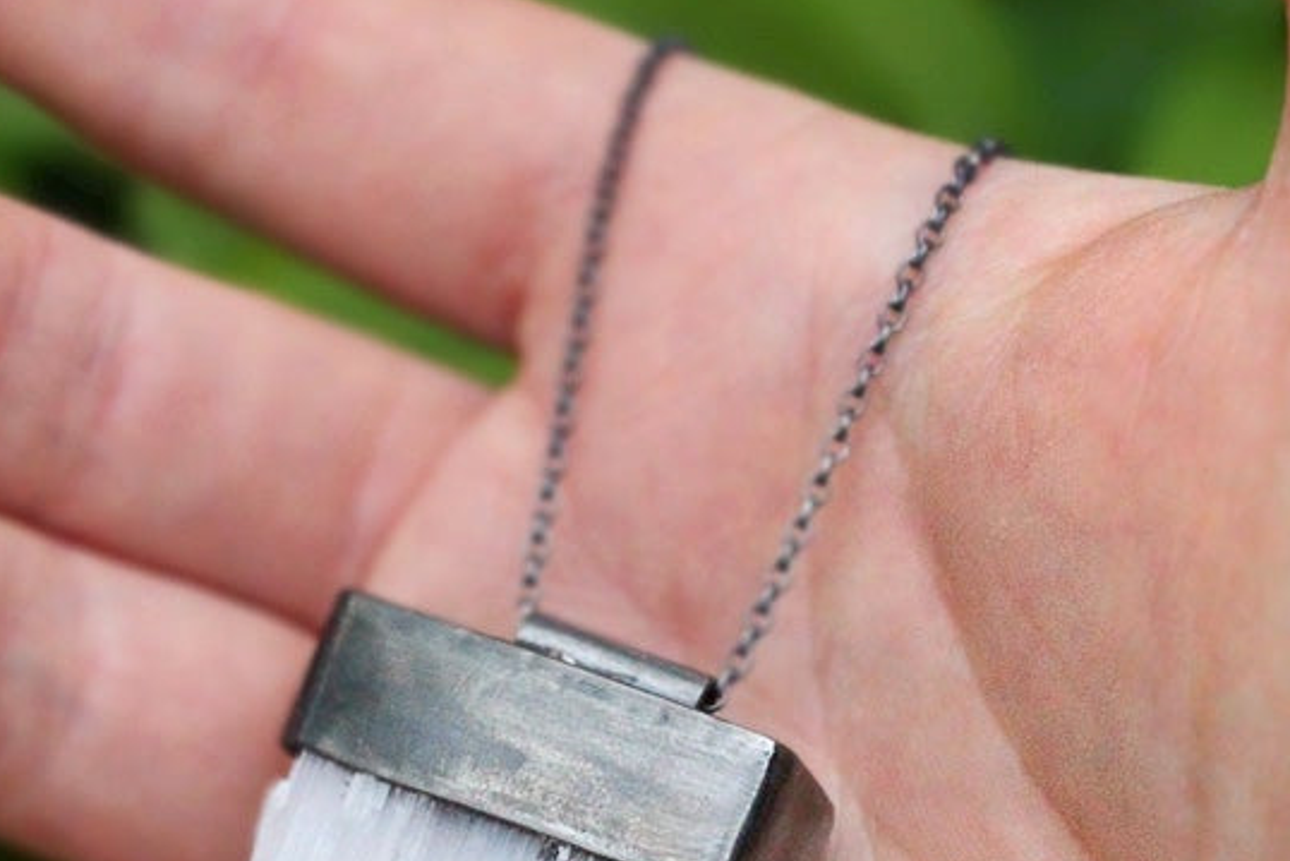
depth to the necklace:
25.2 centimeters
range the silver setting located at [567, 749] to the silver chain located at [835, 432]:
3.1 centimeters
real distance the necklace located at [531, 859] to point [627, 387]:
4.1 centimeters
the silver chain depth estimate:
26.5 centimeters
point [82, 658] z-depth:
27.7 centimeters
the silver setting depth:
25.0 centimeters
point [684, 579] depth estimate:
27.3 centimeters
